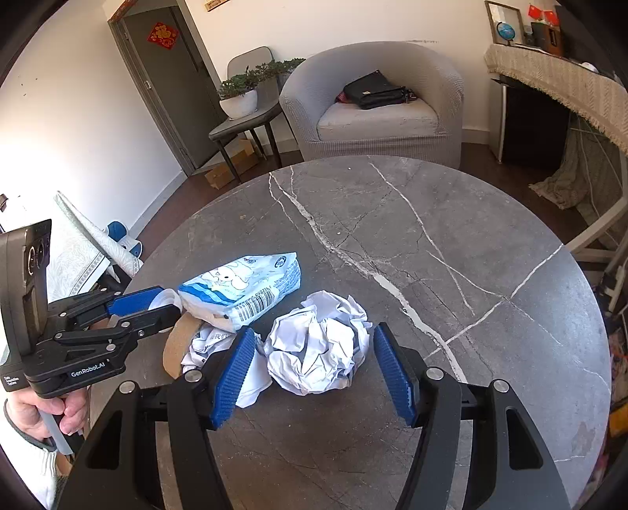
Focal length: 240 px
Work out how far the potted plant at <240, 96> is from the round grey counter at <451, 235>.
A: 33.0cm B: 132.6cm C: 265.8cm D: 66.1cm
B
Tell me how far into the scene the grey armchair at <377, 106> sits, measured from the camera.
A: 84.2cm B: 53.3cm C: 133.1cm D: 33.8cm
A
What distance separates the round grey counter at <451, 235> from the camera?
A: 30.0cm B: 16.2cm
B
Please tell me the depth of the potted plant at <240, 96> as seen from the camera.
A: 71.2cm B: 146.0cm C: 101.9cm
C
Between the spot at pixel <300, 456> and the spot at pixel <245, 224>, what's closest to the camera?
A: the spot at pixel <245, 224> B: the spot at pixel <300, 456>
B
